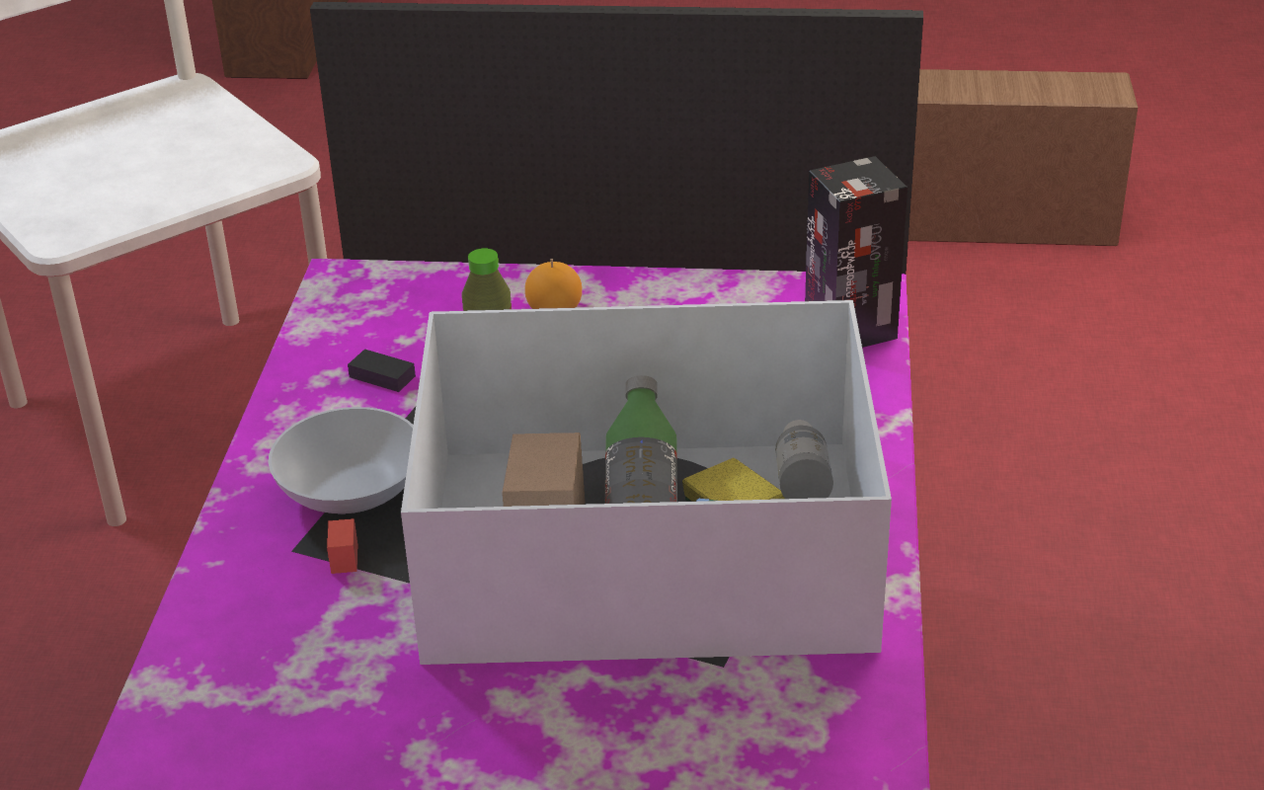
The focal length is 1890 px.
Q1. Measure point x=1075, y=731 to the bottle at x=803, y=462, straight line. (Unit: m) Use a full sentence.
A1. Measured in 3D, the distance from point x=1075, y=731 to the bottle at x=803, y=462 is 0.90 meters.

Q2. How far is the block at x=381, y=370 from me, looking through this camera, in m? Use a full sentence.
A2. The depth of the block at x=381, y=370 is 1.98 meters.

Q3. please estimate depth for point x=1075, y=731
(Unit: m) Use a full sentence.
A3. The distance between the lens and point x=1075, y=731 is 2.40 meters.

Q4. Is distance camera to point x=526, y=573 smaller than 2 meters?
A4. Yes.

Q5. Estimate the distance between the camera and the bowl at x=343, y=459. (Unit: m) Use a full sentence.
A5. The bowl at x=343, y=459 has a depth from the camera of 1.87 meters.

Q6. Measure how far the bowl at x=343, y=459 and the block at x=381, y=370 are from each other. (Unit: m) Use a full sentence.
A6. Going straight from the bowl at x=343, y=459 to the block at x=381, y=370 covers 0.14 meters.

